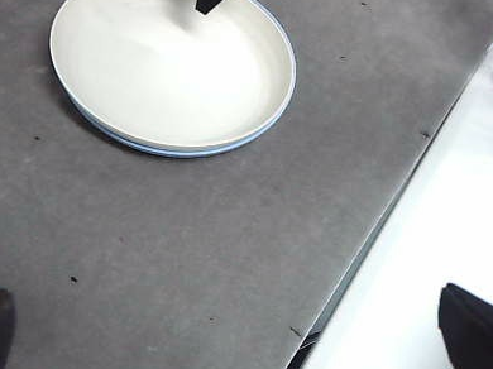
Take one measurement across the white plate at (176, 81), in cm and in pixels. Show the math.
Physical size ≈ 20.7 cm
Edges: (55, 21), (285, 105)
Apparent size = √((285 − 55)² + (105 − 21)²) = 245 px
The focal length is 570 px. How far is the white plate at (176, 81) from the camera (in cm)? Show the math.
Distance from the camera = focal length × physical size ÷ apparent size = 570 × 20.7 ÷ 245 = 48.2 cm
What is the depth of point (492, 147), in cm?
51.0
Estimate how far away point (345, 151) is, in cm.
49.1
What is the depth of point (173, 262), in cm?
41.7
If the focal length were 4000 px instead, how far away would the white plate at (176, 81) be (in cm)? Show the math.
Distance from the camera = focal length × physical size ÷ apparent size = 4000 × 20.7 ÷ 245 = 338.0 cm
